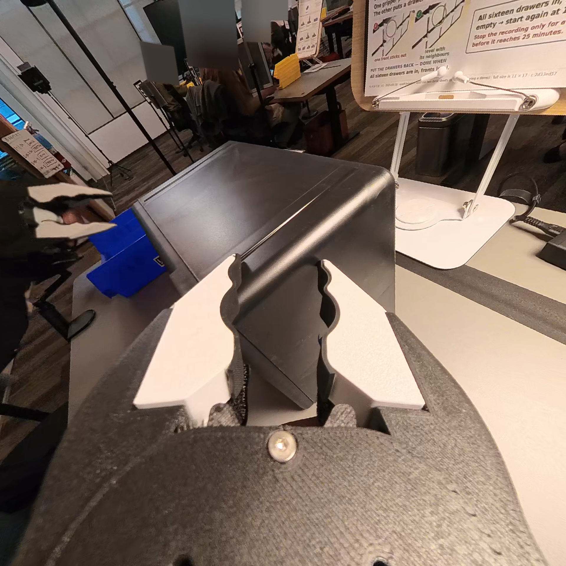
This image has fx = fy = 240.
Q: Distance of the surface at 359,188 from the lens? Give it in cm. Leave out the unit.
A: 16.1
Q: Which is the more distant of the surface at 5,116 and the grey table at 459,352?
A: surface at 5,116
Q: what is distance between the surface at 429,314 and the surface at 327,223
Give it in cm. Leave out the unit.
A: 23.5
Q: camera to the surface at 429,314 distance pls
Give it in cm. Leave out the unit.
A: 30.5
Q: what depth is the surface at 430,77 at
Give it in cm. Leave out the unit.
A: 29.8
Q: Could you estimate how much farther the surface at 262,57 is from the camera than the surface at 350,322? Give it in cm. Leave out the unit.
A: 157.7
